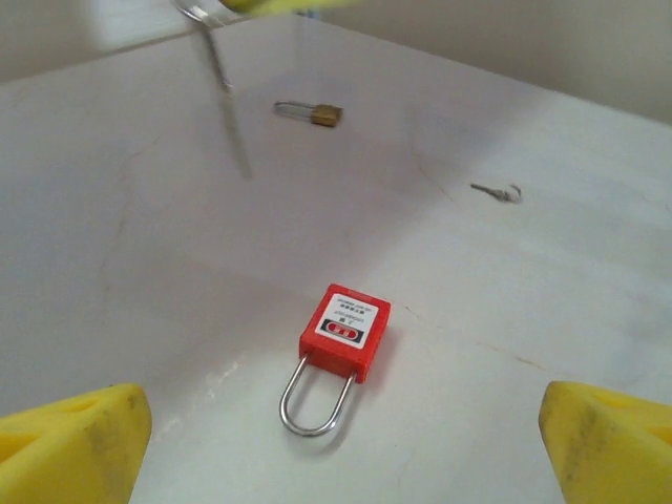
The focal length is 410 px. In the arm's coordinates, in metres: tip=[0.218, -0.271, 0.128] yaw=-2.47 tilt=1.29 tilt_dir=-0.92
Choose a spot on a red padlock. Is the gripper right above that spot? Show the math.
Red padlock: pixel (345, 332)
Going straight down, the gripper lands: below the image
Offset right in the image ≈ 0.008 m
Offset up in the image ≈ 0.089 m
Image right, in the arm's axes = (cos(yaw), sin(yaw)) = (cos(-2.47), sin(-2.47)) = (-0.783, -0.622)
Image up, in the arm's axes = (-sin(yaw), cos(yaw)) = (0.622, -0.783)
Move = offset right * image right + offset up * image up = 0.008 * (-0.783, -0.622) + 0.089 * (0.622, -0.783) = (0.049, -0.075) m
Goal = tip + move = (0.218, -0.271) + (0.049, -0.075) = (0.267, -0.346) m
Distance to move = sqrt(0.049^2 + (-0.075)^2) = 0.090 m
Lined up (within 0.02 m)? 0.090 >= 0.02, so no
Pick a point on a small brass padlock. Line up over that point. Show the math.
Small brass padlock: pixel (313, 111)
Going straight down, the gripper lands: below the image
Offset right in the image ≈ -0.023 m
Offset up in the image ≈ 0.368 m
Image right, in the arm's axes = (cos(yaw), sin(yaw)) = (cos(-2.47), sin(-2.47)) = (-0.783, -0.622)
Image up, in the arm's axes = (-sin(yaw), cos(yaw)) = (0.622, -0.783)
Move = offset right * image right + offset up * image up = -0.023 * (-0.783, -0.622) + 0.368 * (0.622, -0.783) = (0.247, -0.274) m
Goal = tip + move = (0.218, -0.271) + (0.247, -0.274) = (0.465, -0.545) m
Distance to move = sqrt(0.247^2 + (-0.274)^2) = 0.369 m
Already lined up (within 0.02 m)? 0.369 >= 0.02, so no
